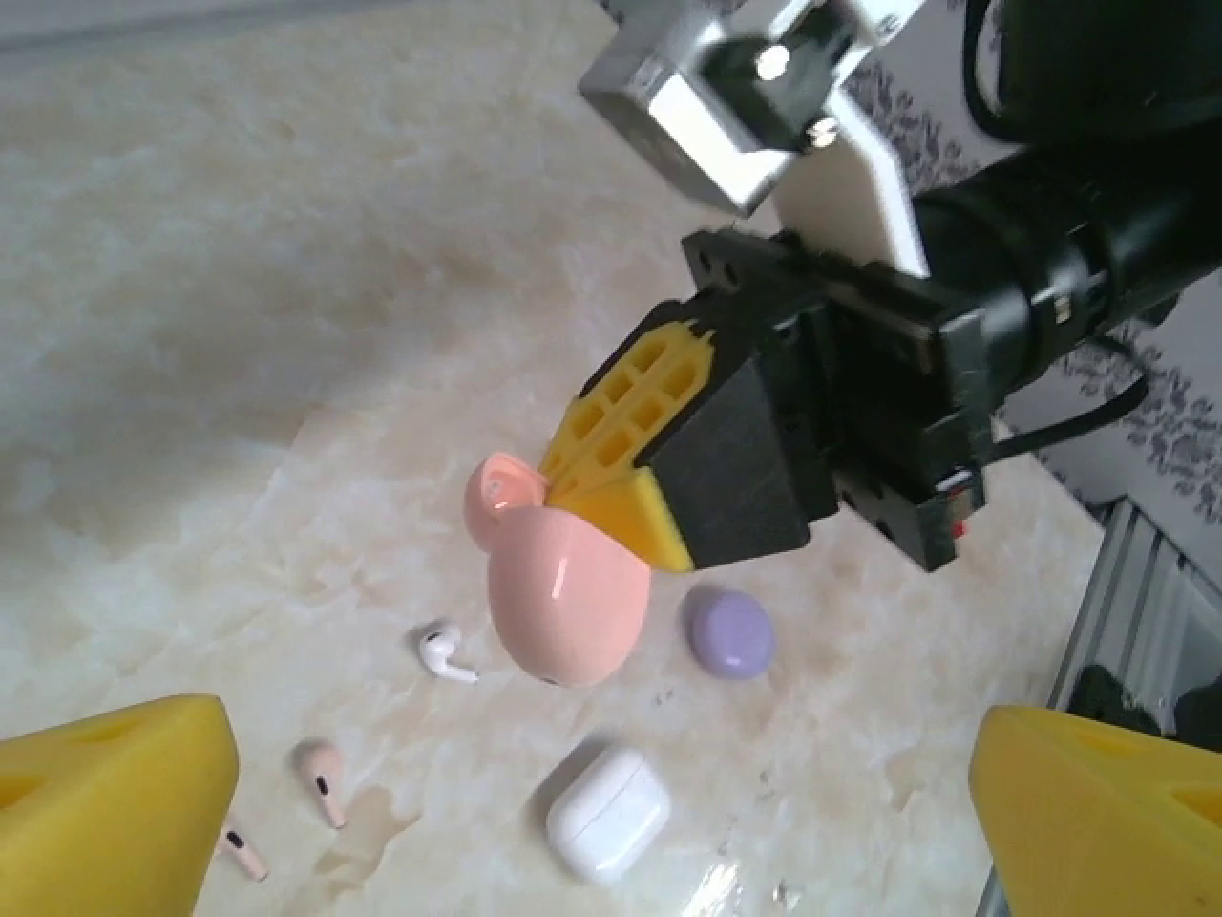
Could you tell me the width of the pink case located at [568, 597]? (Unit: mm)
Approx. 30 millimetres.

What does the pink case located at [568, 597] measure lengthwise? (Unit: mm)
Approx. 50 millimetres.

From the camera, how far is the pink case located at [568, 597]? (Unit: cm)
Approx. 15.5 centimetres.

